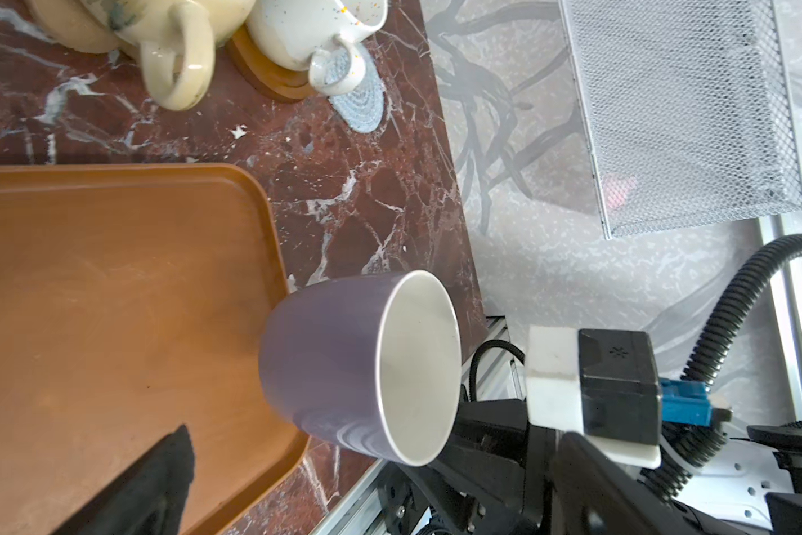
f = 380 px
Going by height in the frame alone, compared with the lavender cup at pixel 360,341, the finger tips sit lower.
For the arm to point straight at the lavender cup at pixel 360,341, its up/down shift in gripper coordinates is 2.6 cm down.
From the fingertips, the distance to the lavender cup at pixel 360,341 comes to 7.5 cm.
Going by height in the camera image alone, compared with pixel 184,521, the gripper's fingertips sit higher.
